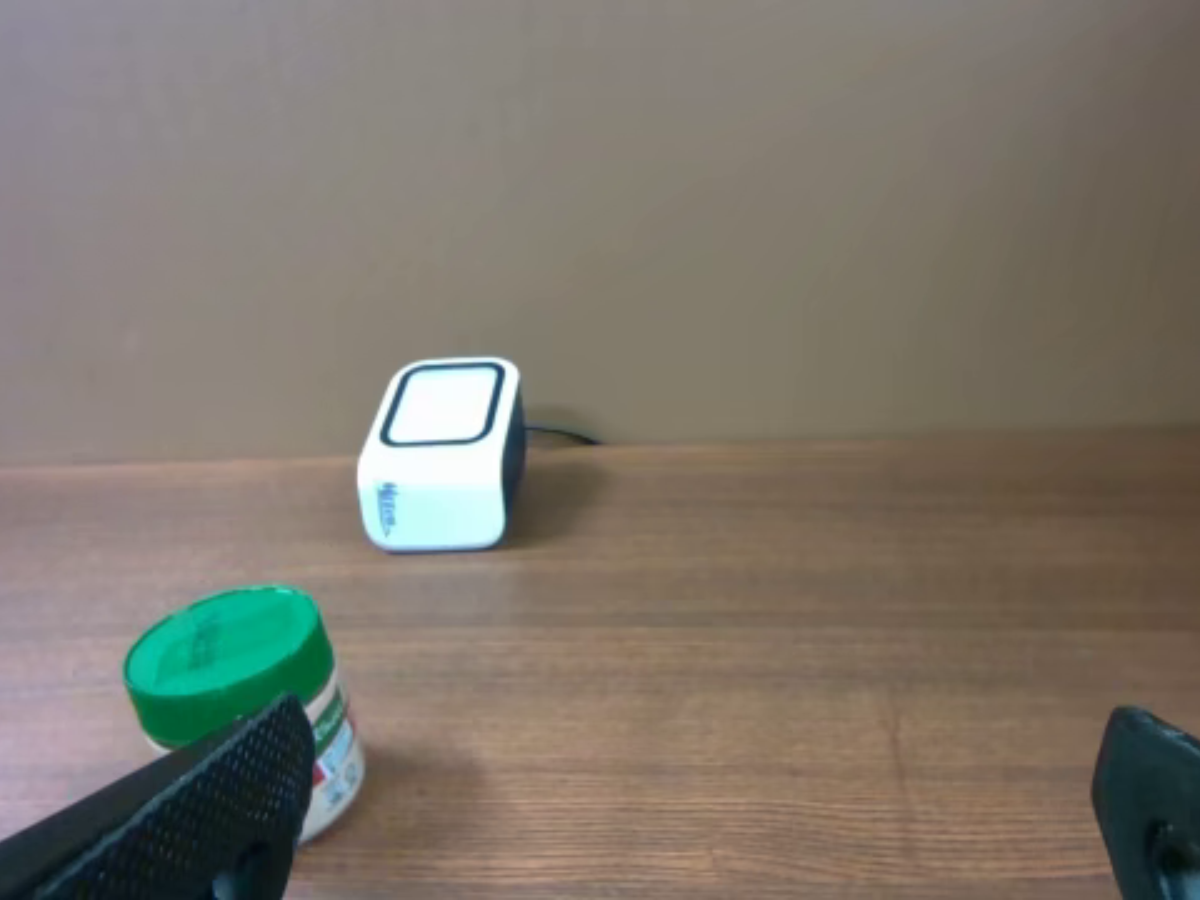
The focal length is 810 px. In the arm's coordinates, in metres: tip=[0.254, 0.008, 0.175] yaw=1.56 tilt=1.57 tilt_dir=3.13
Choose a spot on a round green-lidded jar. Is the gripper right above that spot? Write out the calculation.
Round green-lidded jar: at (238, 651)
Going straight down, the gripper lands: below the picture
Offset right in the picture ≈ -0.173 m
Offset up in the picture ≈ 0.158 m
Picture right, in the arm's axes = (cos(yaw), sin(yaw)) = (cos(1.56), sin(1.56)) = (0.011, 1.000)
Picture up, in the arm's axes = (-sin(yaw), cos(yaw)) = (-1.000, 0.011)
Move = offset right × picture right + offset up × picture up = -0.173 × (0.011, 1.000) + 0.158 × (-1.000, 0.011) = (-0.160, -0.171) m
Goal = tip + move = (0.254, 0.008) + (-0.160, -0.171) = (0.094, -0.163) m
Distance to move = √((-0.160)² + (-0.171)²) = 0.234 m
Lined up (within 0.02 m)? 0.234 ≥ 0.02, so no
